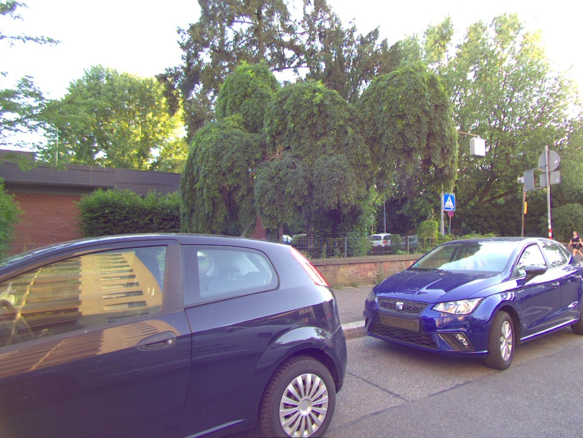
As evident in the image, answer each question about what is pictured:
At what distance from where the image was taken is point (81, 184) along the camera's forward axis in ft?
50.3

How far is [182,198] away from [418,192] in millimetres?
32313

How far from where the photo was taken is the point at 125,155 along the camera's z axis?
137 ft

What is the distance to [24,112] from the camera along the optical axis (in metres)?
8.31

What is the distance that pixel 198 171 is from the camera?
32.4ft

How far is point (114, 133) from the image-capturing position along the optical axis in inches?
1667

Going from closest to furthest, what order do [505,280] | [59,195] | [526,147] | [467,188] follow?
[505,280] → [59,195] → [526,147] → [467,188]

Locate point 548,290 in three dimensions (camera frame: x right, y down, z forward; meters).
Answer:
(3.36, 0.89, 4.67)

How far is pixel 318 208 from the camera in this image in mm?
11071

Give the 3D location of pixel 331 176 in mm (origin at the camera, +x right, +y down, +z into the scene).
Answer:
(948, -963, 8535)

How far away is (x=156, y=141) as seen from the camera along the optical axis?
144 ft

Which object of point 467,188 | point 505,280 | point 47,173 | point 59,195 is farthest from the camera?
point 467,188

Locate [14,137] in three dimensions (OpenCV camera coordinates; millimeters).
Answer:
(-7194, -2034, 9342)

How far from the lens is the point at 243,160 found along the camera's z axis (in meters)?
9.71

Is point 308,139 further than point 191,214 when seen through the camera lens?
No

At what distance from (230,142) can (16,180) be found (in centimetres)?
1029

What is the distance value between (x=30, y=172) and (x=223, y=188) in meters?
8.58

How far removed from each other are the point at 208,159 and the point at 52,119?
185 inches

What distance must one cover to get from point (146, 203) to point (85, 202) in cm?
209

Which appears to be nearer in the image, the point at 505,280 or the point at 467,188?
the point at 505,280

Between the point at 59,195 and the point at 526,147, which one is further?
the point at 526,147

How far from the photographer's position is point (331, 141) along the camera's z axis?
30.1 feet

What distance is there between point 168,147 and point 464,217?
1395 inches
